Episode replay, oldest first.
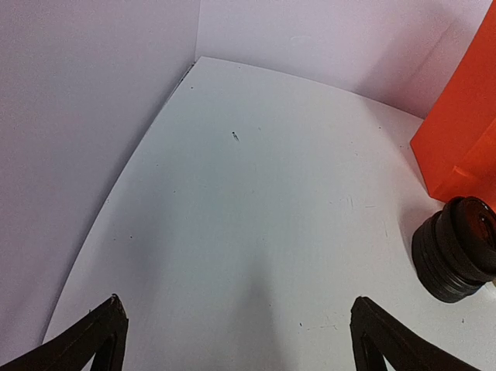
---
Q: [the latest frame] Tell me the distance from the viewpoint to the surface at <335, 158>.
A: 11.3 in from the camera.
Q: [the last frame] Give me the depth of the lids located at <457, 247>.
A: The camera is 6.6 in from the lids located at <457, 247>.
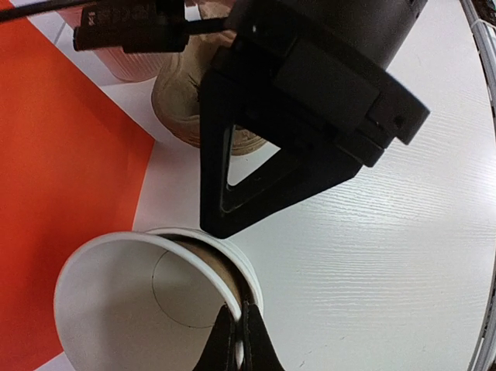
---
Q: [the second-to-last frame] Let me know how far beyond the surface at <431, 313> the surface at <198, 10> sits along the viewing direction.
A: The surface at <198, 10> is 7.0 in farther back.
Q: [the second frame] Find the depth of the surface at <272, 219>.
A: That's 10.4 in.
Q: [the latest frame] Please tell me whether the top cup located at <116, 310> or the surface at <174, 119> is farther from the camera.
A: I'd go with the surface at <174, 119>.
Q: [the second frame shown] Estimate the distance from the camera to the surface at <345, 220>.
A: Its depth is about 10.3 in.
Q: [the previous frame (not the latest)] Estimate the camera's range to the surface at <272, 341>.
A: Close to 5.9 in.
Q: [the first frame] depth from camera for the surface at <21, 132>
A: Roughly 3.8 in from the viewpoint.
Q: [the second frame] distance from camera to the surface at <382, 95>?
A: Maybe 2.5 in.
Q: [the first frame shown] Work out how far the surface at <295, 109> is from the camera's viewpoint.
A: 13.5 in, roughly.
